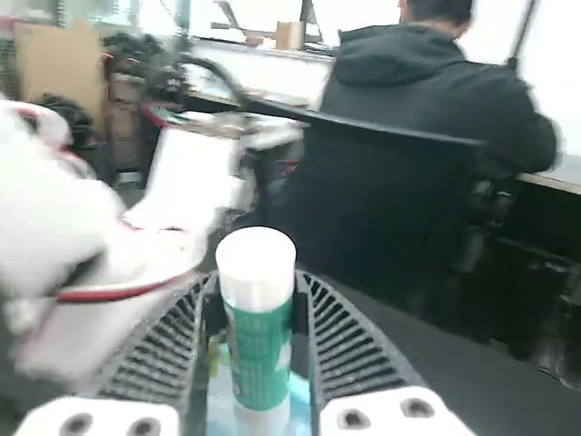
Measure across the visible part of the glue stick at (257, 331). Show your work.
Actual size: about 2.0 cm
Edges: (228, 331), (291, 331)
Size in pixels = 291 - 228 = 63 px
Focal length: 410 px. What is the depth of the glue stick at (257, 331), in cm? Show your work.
Distance from the camera = focal length * actual size / size in pixels = 410 * 2.0 / 63 = 13.0 cm
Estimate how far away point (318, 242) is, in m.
0.814
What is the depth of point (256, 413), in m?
0.148
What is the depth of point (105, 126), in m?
2.279
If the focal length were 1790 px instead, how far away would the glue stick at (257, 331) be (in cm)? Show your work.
Distance from the camera = focal length * actual size / size in pixels = 1790 * 2.0 / 63 = 56.8 cm
